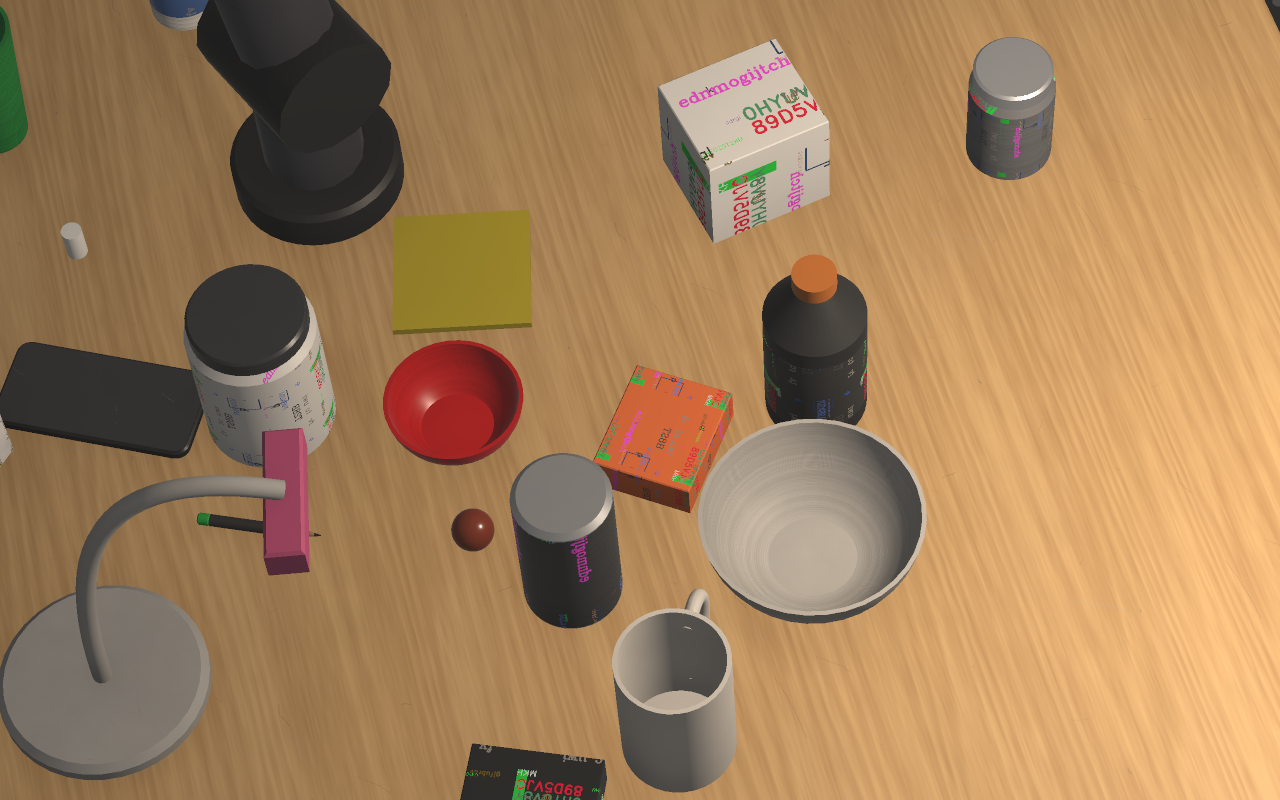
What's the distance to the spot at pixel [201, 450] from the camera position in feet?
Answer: 7.8 feet.
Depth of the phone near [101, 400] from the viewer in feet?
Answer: 7.9 feet.
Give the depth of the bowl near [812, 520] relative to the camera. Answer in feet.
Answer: 7.6 feet.
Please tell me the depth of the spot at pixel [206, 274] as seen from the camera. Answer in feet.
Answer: 8.1 feet.
